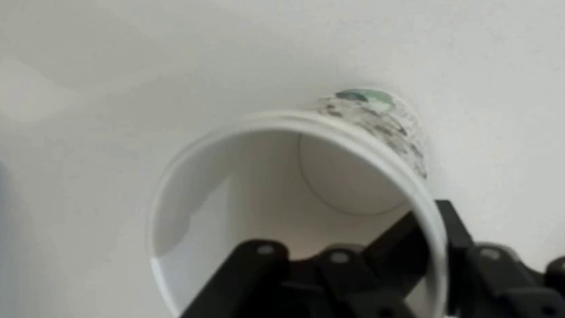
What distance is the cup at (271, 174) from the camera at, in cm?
The camera is 22.8 centimeters from the cup at (271, 174).

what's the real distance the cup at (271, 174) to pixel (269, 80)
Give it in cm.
I'd say 6.6 centimeters.

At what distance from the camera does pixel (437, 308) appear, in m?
Roughly 0.095 meters from the viewpoint.

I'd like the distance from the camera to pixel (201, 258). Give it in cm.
Roughly 18.1 centimeters.

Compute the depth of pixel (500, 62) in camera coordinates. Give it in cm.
Its depth is about 23.5 centimeters.

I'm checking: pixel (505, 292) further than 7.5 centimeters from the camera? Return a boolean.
true

